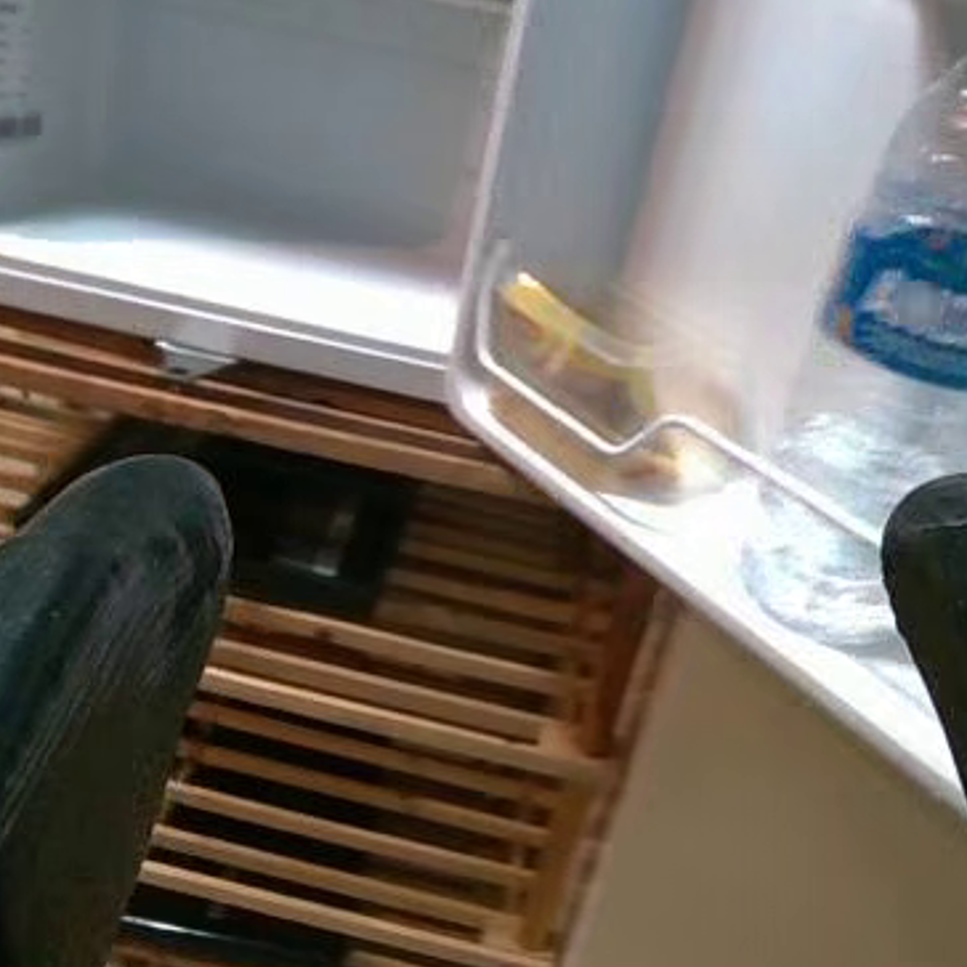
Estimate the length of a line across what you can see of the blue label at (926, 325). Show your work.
Real span ≈ 4.1 cm
Edge pixels: (906, 376), (965, 233)
Apparent span = √((965 − 906)² + (376 − 233)²) = 155 px
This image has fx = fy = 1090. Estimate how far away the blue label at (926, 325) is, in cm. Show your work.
Distance = focal length × real span ÷ apparent span = 1090 × 4.1 ÷ 155 = 28.8 cm
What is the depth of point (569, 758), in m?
0.64
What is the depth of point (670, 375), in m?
0.42
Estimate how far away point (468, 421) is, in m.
0.46
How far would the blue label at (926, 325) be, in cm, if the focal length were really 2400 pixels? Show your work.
Distance = focal length × real span ÷ apparent span = 2400 × 4.1 ÷ 155 = 63.5 cm
